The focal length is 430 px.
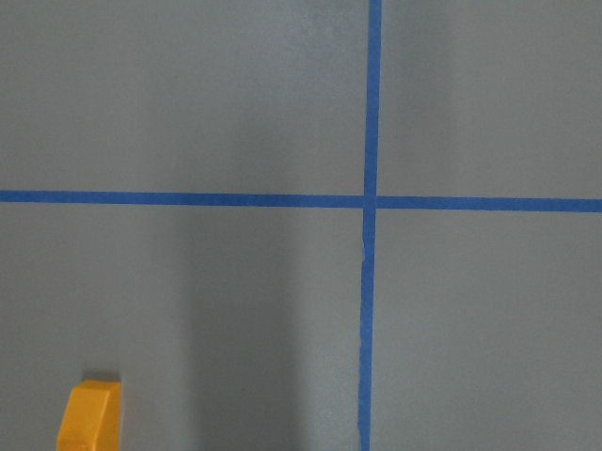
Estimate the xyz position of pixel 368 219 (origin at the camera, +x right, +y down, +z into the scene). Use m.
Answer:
(0.052, -0.004, 0.343)

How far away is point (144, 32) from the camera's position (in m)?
0.35

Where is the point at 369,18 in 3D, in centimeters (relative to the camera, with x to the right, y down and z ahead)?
(5.2, -16.1, 34.0)

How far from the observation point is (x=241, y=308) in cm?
35.2

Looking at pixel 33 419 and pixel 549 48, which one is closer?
pixel 549 48

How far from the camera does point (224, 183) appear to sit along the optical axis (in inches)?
13.82

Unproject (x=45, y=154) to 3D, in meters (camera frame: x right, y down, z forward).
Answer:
(-0.214, -0.058, 0.362)

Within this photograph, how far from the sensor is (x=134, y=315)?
1.177 ft

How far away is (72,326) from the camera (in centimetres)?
36.3

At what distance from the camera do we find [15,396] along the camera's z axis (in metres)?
0.37

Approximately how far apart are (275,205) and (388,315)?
0.13m

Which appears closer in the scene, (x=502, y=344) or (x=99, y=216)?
(x=502, y=344)

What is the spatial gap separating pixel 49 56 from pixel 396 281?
339 millimetres

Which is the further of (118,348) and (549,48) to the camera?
(118,348)

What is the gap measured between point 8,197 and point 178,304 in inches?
6.71

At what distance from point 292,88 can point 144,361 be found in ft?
0.83

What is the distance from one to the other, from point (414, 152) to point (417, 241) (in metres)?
0.07

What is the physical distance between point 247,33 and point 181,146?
0.344 feet

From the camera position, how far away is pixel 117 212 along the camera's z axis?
0.36 meters

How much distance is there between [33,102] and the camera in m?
0.36

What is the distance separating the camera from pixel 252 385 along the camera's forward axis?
1.156 feet
